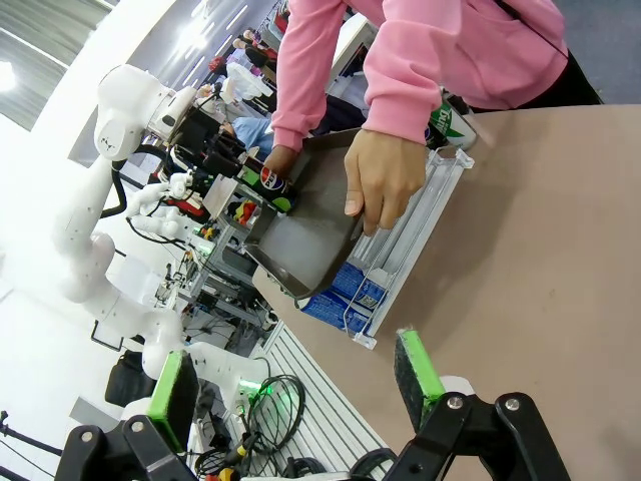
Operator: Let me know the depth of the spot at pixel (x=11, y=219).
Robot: The spot at pixel (x=11, y=219) sits about 318.1 centimetres away.
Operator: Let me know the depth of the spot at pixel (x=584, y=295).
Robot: The spot at pixel (x=584, y=295) sits about 33.9 centimetres away.
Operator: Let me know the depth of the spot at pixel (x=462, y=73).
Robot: The spot at pixel (x=462, y=73) sits about 60.9 centimetres away.
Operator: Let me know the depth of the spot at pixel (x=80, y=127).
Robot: The spot at pixel (x=80, y=127) sits about 351.8 centimetres away.
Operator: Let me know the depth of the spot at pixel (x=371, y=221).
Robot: The spot at pixel (x=371, y=221) sits about 47.1 centimetres away.
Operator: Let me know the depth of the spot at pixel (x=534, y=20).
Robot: The spot at pixel (x=534, y=20) sits about 47.8 centimetres away.
